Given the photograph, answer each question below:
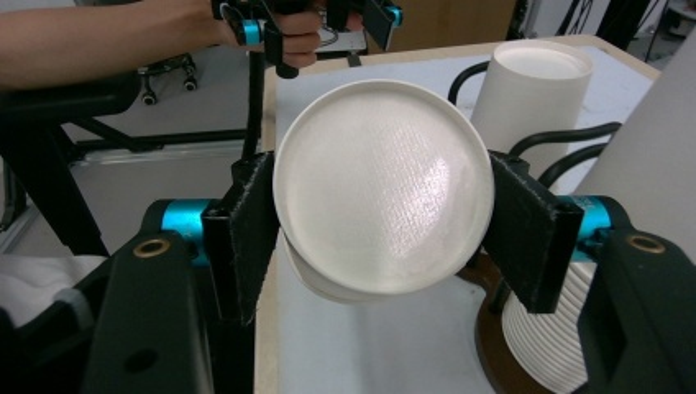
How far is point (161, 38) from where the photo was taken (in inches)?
14.75

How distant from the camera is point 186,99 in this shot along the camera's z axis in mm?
1905

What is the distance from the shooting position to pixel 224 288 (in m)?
0.079

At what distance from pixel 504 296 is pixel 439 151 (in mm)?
159

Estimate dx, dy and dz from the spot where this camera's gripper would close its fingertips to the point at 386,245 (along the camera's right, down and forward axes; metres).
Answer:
(0.002, 0.007, -0.016)

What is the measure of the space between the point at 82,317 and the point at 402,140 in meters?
0.084

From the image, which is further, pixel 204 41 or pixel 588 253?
pixel 204 41

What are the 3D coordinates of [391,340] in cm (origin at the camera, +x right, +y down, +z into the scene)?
(2.9, 9.6, 23.8)

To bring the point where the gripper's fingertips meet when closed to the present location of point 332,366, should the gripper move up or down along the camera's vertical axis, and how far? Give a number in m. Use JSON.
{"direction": "down", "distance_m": 0.102}

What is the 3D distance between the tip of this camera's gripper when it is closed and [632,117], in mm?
102

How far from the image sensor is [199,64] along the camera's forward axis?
7.338 ft

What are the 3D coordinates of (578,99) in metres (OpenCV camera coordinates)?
(0.126, -0.053, 0.193)

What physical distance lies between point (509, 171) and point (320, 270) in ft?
0.183

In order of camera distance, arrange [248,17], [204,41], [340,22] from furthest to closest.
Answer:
[204,41] → [340,22] → [248,17]

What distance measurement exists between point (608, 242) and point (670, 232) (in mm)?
74

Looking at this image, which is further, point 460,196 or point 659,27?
point 659,27

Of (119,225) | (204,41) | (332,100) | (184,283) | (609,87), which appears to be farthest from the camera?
(119,225)

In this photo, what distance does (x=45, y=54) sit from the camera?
0.367 m

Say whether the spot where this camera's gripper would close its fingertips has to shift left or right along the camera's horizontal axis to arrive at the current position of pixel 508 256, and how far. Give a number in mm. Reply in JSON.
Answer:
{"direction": "right", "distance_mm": 34}

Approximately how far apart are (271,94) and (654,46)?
8.573 feet

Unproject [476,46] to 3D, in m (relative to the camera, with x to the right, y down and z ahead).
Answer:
(0.219, -0.254, 0.603)

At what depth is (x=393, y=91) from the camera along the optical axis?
10.3 centimetres

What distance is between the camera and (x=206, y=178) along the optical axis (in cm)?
140.8

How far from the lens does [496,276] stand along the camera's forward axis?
0.254 metres

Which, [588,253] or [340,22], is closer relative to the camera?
[588,253]

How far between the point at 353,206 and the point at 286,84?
0.455m

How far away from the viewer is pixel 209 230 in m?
0.075
